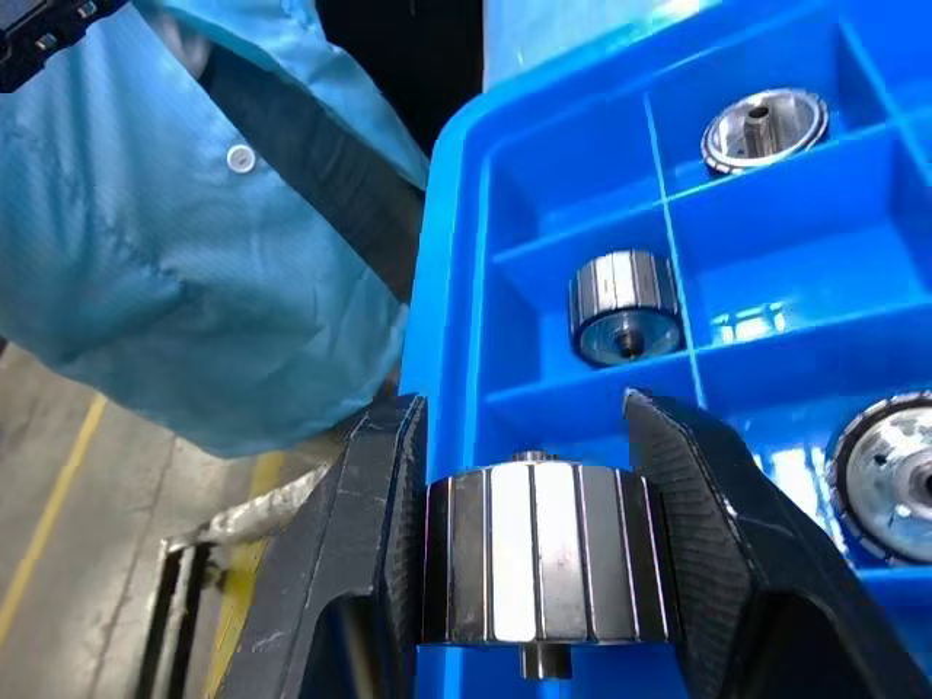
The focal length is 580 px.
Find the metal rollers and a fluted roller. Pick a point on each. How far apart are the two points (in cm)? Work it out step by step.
Metal rollers: at (543, 554), depth ≈ 7.0 cm
Fluted roller: at (624, 307), depth ≈ 15.4 cm
Offset across the image ≈ 5.0 cm
Depth offset = 15.4 - 7.0 = 8.4 cm
Straight-line distance = √(offset across the image² + depth offset²) = √(5.0² + 8.4²) = 9.8 cm
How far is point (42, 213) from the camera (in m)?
0.312
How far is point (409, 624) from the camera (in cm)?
6.9
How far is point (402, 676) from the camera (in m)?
0.065
